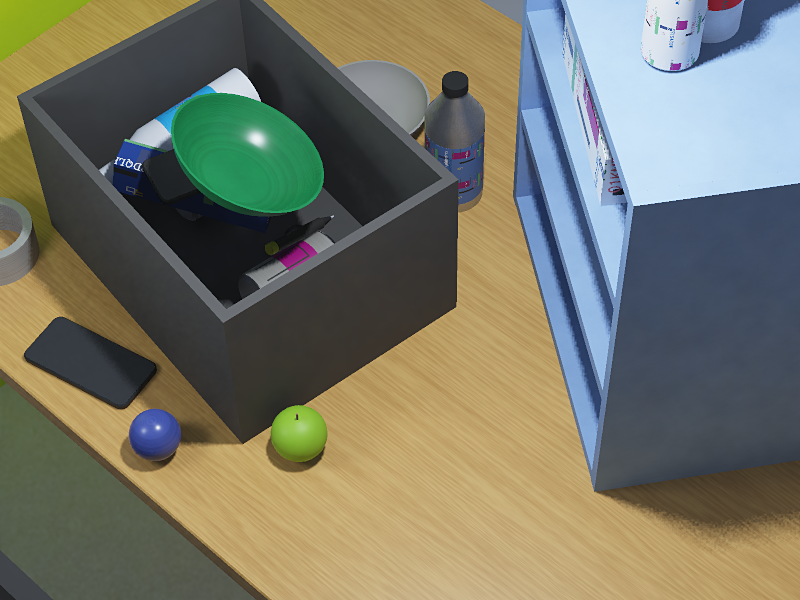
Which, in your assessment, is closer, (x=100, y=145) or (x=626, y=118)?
(x=626, y=118)

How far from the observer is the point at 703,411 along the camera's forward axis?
1.747 m

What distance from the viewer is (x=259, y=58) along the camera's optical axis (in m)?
2.057

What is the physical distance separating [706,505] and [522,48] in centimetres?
53.0

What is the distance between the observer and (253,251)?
6.701 feet

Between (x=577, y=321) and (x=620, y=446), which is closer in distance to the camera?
(x=620, y=446)

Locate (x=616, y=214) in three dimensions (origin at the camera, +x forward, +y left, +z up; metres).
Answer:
(1.661, -0.208, 0.082)

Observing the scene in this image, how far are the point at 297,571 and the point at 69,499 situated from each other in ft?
2.993

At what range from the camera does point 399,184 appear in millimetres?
1915

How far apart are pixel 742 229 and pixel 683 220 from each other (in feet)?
0.200

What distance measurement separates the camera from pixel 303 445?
1827 mm

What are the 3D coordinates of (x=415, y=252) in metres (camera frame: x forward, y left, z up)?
(1.855, -0.017, 0.051)

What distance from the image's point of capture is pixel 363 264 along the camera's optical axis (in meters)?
1.804

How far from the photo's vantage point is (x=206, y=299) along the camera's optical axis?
67.92 inches

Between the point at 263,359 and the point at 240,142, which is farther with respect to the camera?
the point at 240,142

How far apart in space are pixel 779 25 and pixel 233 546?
760mm

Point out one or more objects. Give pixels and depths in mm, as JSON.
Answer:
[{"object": "phone", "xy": [90, 362], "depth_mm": 1941}, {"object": "ball", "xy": [154, 434], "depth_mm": 1829}]

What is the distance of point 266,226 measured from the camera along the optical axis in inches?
76.71
